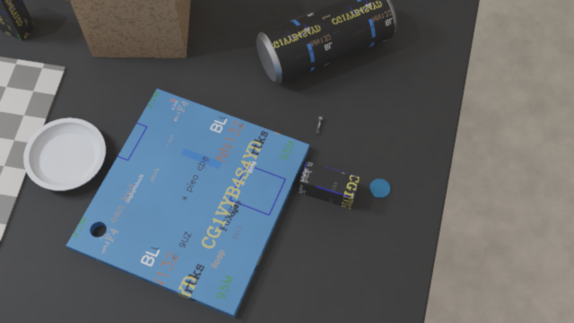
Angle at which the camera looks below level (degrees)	64
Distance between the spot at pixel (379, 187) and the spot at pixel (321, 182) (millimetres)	61
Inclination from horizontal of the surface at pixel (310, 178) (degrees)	0
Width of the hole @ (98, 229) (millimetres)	15
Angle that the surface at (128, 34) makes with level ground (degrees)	90
